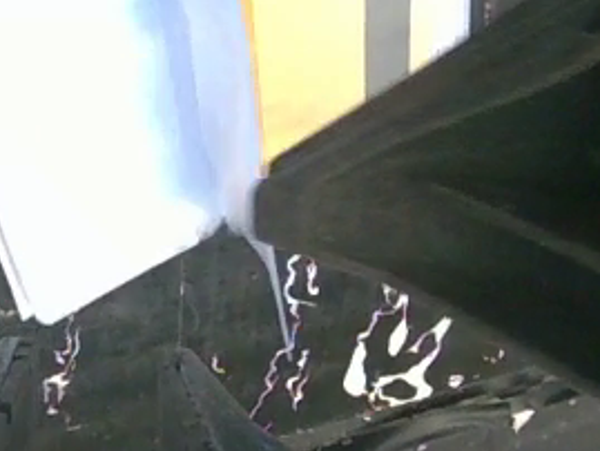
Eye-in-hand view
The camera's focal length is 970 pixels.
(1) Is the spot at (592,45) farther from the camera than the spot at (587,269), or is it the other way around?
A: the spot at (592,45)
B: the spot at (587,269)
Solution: B
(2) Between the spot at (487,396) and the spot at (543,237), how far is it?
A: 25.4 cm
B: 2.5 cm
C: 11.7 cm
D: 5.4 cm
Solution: A
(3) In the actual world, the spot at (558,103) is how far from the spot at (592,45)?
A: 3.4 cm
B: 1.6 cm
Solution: B
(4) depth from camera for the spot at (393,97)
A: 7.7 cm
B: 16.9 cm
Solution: B
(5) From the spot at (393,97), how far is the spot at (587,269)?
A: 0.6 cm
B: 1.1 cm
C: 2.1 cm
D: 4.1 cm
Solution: D
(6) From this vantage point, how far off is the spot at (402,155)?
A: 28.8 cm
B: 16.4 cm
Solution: B
